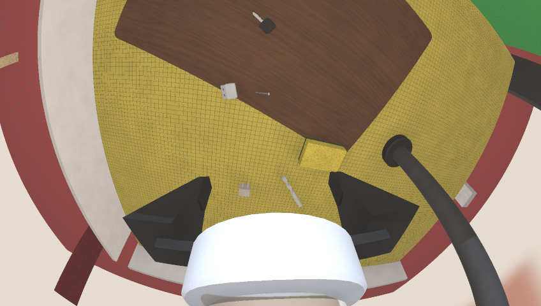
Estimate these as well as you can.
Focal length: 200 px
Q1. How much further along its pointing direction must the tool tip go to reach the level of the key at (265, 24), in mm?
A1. 273 millimetres

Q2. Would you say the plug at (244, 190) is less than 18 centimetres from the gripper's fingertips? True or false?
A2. false

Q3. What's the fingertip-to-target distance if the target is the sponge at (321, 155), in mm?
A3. 308 millimetres

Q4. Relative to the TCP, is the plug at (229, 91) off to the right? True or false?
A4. false

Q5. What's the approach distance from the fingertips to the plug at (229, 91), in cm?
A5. 27.0 centimetres

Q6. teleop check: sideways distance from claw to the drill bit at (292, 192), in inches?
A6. right: 2.5 inches

